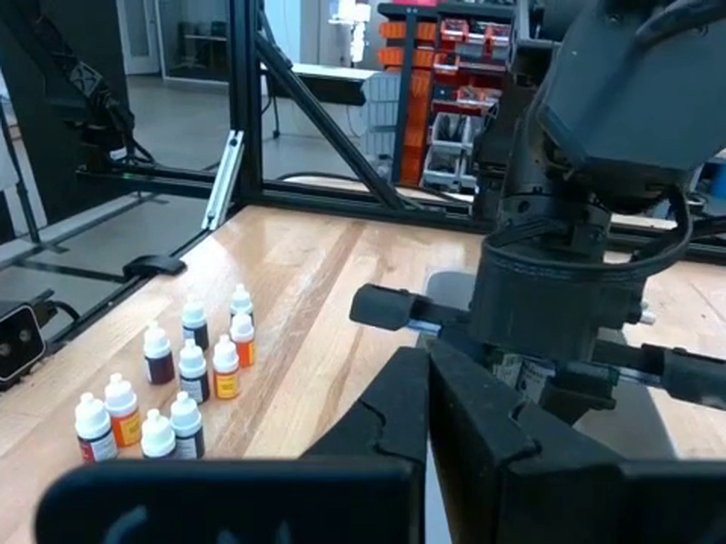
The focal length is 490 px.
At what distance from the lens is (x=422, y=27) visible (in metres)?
2.27

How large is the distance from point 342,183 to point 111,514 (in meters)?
0.80

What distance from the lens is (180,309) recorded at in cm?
46.4

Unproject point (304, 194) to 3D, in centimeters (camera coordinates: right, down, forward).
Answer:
(-8.8, -11.9, 75.2)

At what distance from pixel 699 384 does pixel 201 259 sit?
490mm

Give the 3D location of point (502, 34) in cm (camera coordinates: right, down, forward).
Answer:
(58.1, -98.9, 200.8)

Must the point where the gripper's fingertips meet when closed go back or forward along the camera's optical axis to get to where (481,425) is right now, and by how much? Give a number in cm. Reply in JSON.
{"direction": "back", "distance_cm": 4.2}

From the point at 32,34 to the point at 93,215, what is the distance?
2.48m

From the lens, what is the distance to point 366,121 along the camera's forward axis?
2.71 metres

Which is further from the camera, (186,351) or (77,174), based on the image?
(77,174)

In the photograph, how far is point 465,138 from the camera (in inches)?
84.64

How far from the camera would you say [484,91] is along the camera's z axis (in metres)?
2.16

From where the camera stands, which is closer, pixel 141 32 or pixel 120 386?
pixel 120 386

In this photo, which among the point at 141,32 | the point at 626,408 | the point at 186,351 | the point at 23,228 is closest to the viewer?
the point at 186,351

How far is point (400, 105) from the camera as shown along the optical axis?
2475 mm

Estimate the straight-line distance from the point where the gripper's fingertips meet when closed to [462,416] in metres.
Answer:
0.04

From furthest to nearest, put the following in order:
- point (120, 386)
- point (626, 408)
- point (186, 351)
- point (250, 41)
point (250, 41), point (626, 408), point (186, 351), point (120, 386)

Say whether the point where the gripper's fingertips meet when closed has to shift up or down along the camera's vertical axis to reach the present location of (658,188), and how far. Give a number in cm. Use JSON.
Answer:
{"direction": "up", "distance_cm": 5.0}

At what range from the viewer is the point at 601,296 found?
0.600 feet

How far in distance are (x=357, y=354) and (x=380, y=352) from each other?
0.77 inches

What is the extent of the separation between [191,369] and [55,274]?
2.21 metres

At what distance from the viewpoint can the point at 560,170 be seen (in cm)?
19.3

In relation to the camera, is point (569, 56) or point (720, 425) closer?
point (569, 56)

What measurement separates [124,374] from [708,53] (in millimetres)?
398

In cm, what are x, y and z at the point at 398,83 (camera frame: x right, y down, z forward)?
(18.2, -95.8, 248.4)

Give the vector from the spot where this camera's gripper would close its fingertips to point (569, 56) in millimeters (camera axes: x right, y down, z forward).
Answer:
(59, -95, 62)

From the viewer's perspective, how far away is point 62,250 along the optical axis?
240.6 centimetres
